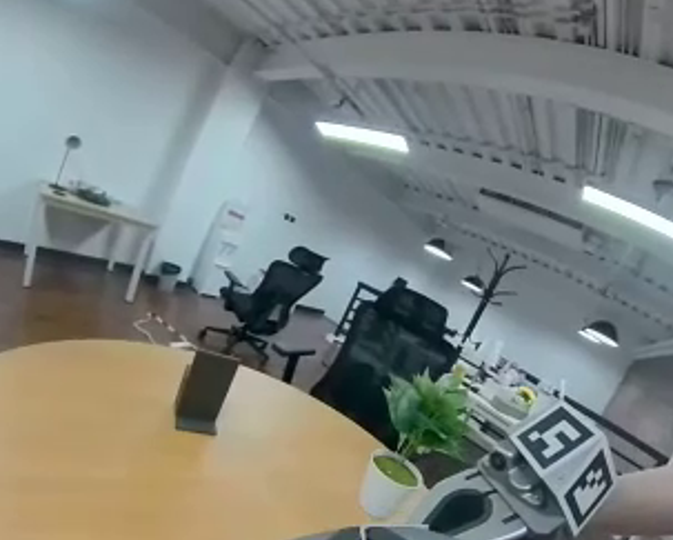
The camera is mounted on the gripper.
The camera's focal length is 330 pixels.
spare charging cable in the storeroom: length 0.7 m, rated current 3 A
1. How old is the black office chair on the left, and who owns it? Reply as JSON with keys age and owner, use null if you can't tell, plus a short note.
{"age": null, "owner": null, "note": "can't tell from the photo"}
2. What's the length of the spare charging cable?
0.7 m
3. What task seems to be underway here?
Gripper handling or approaching a potted plant
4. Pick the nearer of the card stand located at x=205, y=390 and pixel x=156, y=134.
card stand located at x=205, y=390
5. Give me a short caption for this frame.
Office with round wooden table and plant
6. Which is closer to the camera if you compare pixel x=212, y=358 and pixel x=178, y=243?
pixel x=212, y=358
